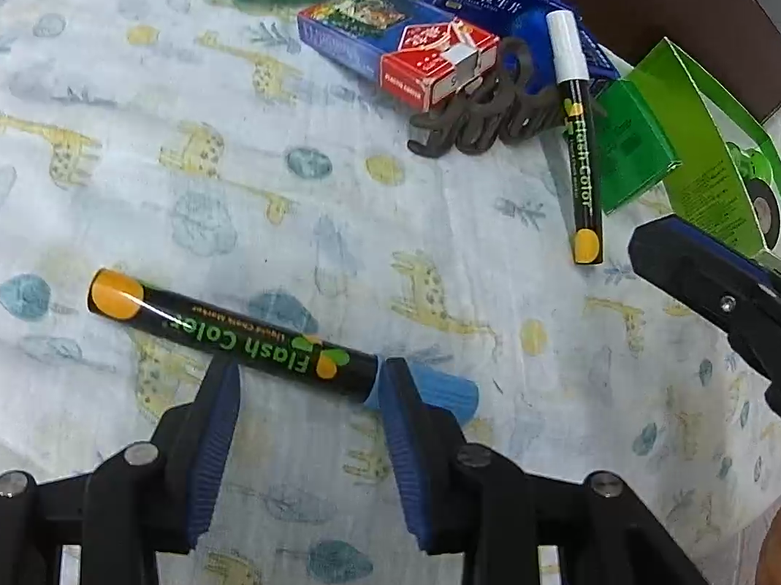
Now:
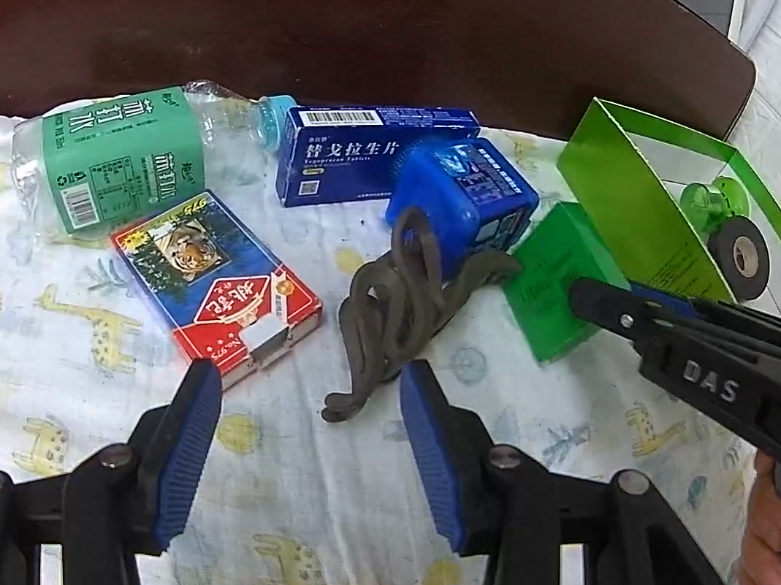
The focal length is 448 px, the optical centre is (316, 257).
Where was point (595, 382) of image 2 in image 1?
hidden
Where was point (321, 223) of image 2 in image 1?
hidden
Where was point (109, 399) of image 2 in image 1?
[269, 121]
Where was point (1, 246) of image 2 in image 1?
out of view
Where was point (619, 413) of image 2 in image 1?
hidden
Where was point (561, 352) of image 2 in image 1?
[621, 199]
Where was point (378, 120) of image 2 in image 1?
out of view
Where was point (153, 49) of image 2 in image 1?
out of view
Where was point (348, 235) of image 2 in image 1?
hidden
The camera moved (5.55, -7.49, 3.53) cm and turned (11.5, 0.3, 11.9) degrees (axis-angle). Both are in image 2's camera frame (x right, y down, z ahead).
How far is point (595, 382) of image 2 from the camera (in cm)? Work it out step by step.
In image 1: hidden, so can't triangulate
Depth by eye ≈ 20.4 cm
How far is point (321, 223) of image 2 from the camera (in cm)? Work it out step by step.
In image 1: hidden, so can't triangulate
Depth by eye ≈ 24.1 cm
